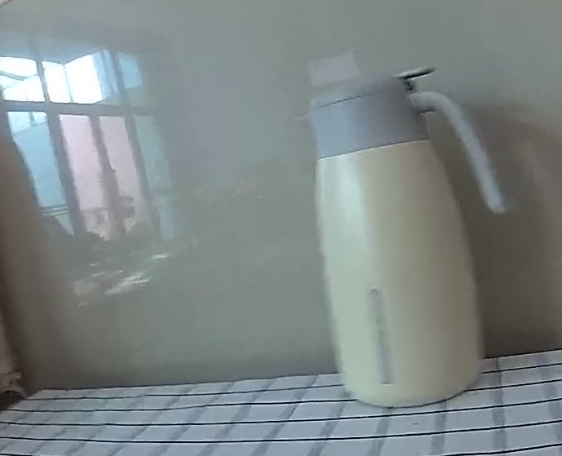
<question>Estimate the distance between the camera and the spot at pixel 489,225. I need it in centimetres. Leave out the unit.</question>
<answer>59.5</answer>
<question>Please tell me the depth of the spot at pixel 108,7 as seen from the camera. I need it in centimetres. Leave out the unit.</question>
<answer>70.5</answer>
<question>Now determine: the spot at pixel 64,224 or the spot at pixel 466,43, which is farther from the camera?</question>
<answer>spot at pixel 64,224</answer>
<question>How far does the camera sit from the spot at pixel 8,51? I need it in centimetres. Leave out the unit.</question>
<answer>75.6</answer>
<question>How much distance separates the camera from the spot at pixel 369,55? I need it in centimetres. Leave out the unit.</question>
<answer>61.8</answer>
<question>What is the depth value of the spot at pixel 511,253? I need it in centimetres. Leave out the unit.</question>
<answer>59.1</answer>
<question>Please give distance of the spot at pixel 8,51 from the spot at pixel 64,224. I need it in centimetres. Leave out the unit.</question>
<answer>26.0</answer>
